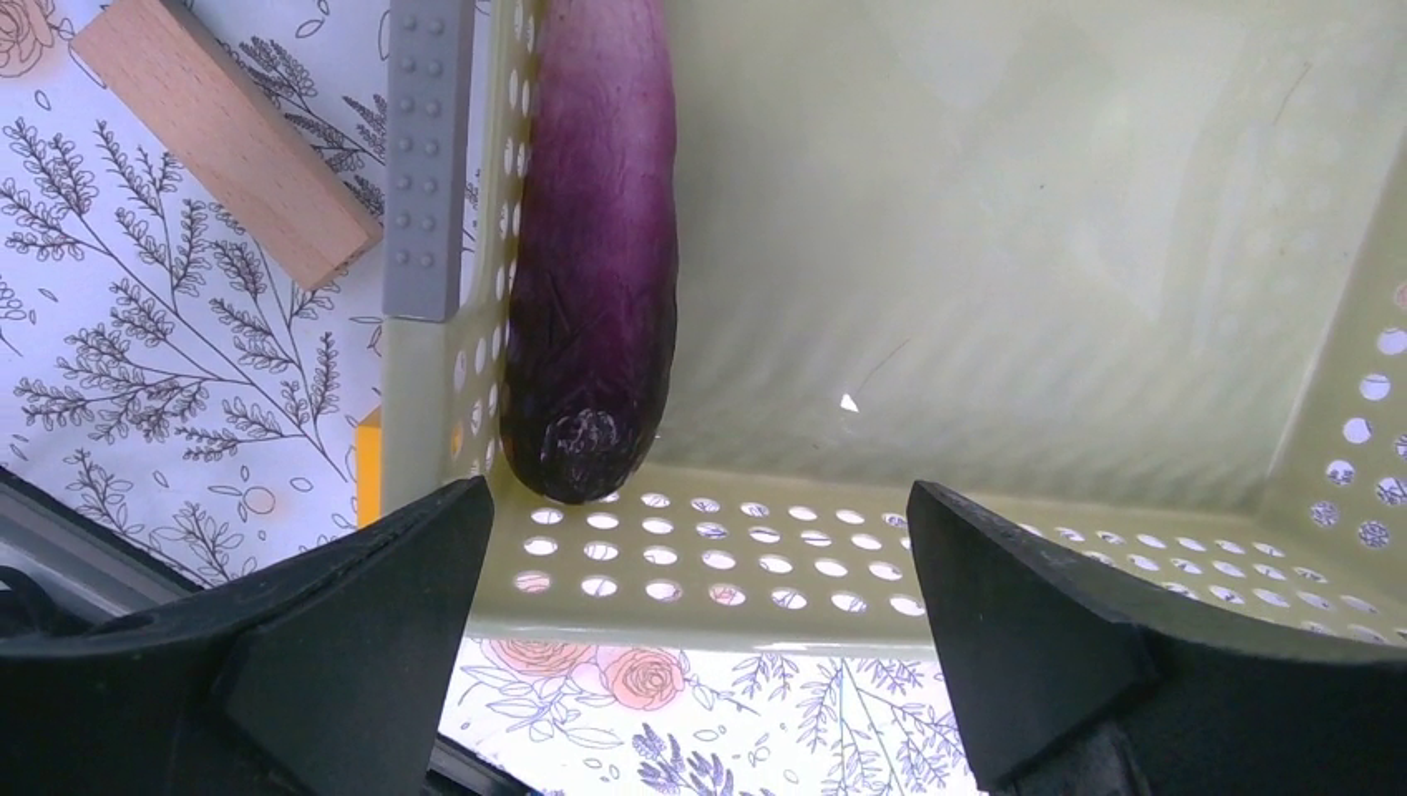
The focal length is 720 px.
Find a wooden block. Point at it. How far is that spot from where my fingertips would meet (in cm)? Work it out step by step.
Where the fingertips would meet: pixel (696, 495), depth ≈ 14.9 cm
Wooden block: pixel (148, 48), depth ≈ 17.1 cm
Ahead = object depth - fingertip depth = 17.1 - 14.9 = 2.2 cm
Right of the fingertips ≈ -13.3 cm
Down from the fingertips ≈ -10.5 cm
Total distance = sqrt(ahead^2 + right^2 + down^2) = sqrt(2.2^2 + (-13.3)^2 + (-10.5)^2) = 17.1 cm
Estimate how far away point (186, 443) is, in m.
0.211
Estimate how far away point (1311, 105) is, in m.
0.222
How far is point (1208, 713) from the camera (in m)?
0.060
